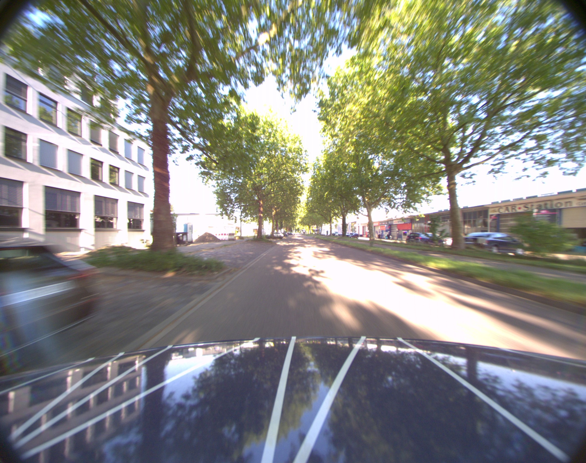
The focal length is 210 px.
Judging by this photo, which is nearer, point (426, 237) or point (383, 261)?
point (383, 261)

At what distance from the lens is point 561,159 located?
13.2m

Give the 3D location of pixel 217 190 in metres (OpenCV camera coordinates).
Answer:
(-9.22, -5.12, 24.67)

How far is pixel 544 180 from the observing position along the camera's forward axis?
1328cm

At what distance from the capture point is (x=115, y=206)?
68.0 feet

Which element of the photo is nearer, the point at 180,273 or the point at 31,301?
the point at 31,301

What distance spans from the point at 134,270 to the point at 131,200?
2112 cm

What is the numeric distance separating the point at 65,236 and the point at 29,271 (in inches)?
794

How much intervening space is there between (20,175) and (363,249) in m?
23.9

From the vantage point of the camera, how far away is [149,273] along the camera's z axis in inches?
248

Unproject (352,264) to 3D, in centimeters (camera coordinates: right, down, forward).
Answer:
(252, 131, 891)

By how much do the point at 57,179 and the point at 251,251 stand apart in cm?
1545

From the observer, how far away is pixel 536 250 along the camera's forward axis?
8690 mm

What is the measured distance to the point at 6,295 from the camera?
2.03 metres

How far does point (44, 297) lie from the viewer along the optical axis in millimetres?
2254

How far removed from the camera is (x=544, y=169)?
13365mm

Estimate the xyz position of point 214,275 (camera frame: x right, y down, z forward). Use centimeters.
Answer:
(-276, 142, 710)

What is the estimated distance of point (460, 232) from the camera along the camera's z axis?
41.4 feet

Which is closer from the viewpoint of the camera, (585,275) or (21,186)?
(585,275)

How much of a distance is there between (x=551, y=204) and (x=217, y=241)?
1371 inches

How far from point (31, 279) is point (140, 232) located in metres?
26.2

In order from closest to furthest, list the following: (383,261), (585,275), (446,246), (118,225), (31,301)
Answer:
1. (31,301)
2. (585,275)
3. (383,261)
4. (446,246)
5. (118,225)

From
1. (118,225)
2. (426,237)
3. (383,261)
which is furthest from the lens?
(118,225)
